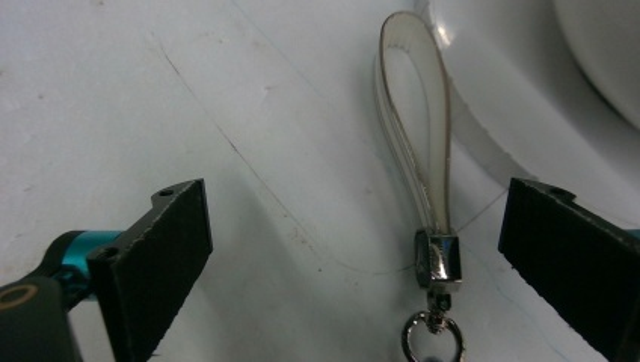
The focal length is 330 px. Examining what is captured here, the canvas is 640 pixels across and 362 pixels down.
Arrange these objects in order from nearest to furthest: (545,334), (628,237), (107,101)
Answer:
1. (628,237)
2. (545,334)
3. (107,101)

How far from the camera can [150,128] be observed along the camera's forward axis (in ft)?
0.387

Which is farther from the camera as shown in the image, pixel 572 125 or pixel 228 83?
pixel 228 83

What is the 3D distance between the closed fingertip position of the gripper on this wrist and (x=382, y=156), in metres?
0.022

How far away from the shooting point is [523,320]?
101mm

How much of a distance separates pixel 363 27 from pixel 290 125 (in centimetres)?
4.9

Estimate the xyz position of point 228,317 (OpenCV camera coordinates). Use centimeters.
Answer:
(-2.8, 4.3, 10.2)

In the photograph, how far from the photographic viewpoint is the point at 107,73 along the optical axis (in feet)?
0.406

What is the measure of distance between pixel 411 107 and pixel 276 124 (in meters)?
0.048

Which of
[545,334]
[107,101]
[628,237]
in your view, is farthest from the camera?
[107,101]

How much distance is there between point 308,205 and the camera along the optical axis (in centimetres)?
11.0

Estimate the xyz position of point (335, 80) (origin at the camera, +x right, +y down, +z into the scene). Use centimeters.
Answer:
(0.6, -3.7, 12.1)

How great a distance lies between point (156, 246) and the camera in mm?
65

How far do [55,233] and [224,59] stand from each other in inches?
3.32

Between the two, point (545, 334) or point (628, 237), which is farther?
point (545, 334)

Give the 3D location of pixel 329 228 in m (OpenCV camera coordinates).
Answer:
(0.004, 0.015, 0.108)

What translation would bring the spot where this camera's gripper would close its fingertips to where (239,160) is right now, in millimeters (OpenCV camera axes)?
(-37, -16, 2)

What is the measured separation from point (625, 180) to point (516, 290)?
0.150ft

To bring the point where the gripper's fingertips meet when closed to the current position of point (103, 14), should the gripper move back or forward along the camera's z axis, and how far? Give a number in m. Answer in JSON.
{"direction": "forward", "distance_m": 0.018}

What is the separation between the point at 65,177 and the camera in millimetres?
114

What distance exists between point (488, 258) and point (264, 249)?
0.238 feet

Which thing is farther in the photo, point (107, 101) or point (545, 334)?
point (107, 101)

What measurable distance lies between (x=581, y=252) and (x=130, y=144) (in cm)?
13.4

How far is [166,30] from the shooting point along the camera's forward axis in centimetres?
12.8

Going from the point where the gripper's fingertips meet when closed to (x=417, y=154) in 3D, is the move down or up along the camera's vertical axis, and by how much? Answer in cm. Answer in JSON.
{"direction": "up", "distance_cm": 1.8}

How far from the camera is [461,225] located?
108 mm

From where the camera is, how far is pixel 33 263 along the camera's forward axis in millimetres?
107
